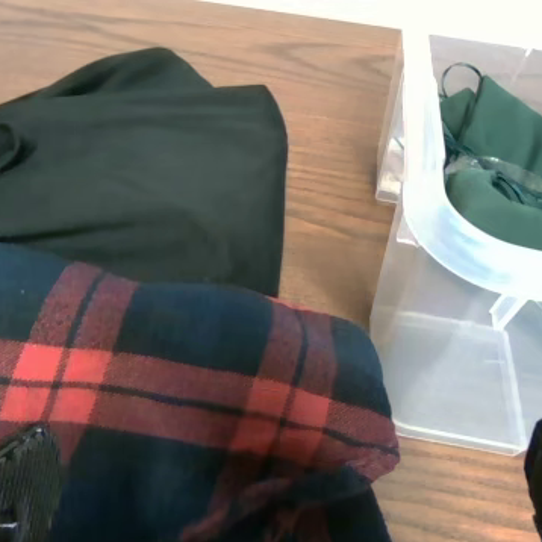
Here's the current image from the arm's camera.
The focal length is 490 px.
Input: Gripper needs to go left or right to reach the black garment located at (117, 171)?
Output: Left
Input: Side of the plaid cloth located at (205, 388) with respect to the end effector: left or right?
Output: Left
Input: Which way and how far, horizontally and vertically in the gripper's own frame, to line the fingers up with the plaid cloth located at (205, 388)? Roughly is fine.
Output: 0.03m left, 0.04m down
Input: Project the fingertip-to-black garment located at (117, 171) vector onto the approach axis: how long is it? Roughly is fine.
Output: About 0.18m
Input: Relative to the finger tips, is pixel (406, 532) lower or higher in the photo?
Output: Lower
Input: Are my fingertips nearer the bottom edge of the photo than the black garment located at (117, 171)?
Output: Yes
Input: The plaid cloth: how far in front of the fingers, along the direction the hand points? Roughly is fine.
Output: About 0.07m
